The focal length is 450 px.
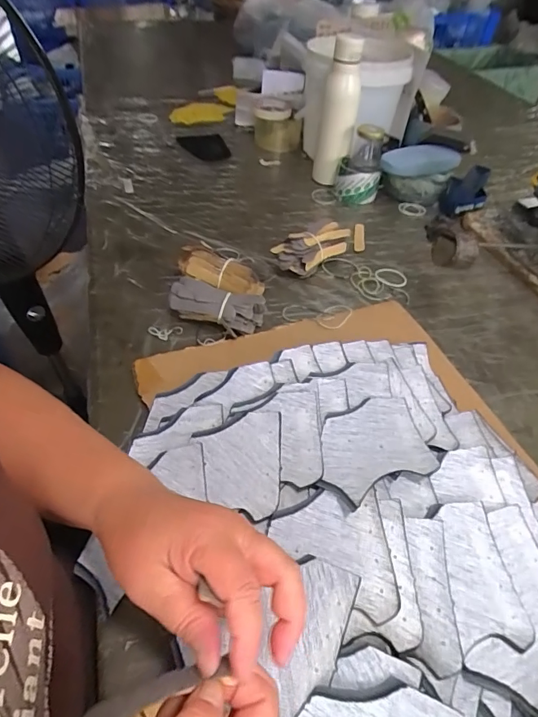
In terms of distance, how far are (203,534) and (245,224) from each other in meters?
0.627

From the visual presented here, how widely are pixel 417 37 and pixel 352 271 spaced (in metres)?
0.568

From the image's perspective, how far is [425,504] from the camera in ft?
1.233

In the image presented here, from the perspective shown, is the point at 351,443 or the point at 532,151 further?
the point at 532,151

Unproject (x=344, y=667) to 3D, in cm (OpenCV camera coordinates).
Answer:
(5.0, 20.4, 29.6)

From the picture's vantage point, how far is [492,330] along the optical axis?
2.003 feet

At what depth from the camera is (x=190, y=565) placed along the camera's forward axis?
244mm

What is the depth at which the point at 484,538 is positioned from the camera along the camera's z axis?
0.359 m

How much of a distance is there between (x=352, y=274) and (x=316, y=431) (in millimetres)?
337

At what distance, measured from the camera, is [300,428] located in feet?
1.398

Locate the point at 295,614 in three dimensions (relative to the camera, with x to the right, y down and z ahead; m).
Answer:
(0.014, 0.139, 0.244)

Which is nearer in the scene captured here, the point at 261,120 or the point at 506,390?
the point at 506,390

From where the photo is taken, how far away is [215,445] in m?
0.419

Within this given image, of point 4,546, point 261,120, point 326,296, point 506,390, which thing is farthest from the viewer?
point 261,120

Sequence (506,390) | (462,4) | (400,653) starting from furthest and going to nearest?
(462,4), (506,390), (400,653)

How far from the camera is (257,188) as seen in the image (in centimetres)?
85.5

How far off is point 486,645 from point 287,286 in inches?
18.73

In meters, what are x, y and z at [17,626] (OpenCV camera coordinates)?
(-0.134, 0.143, 0.240)

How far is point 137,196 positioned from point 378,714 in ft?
2.679

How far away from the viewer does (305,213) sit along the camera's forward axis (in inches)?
32.38

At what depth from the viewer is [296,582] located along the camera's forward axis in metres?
0.250

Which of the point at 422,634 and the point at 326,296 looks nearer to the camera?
the point at 422,634

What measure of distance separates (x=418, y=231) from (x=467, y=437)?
1.591 feet
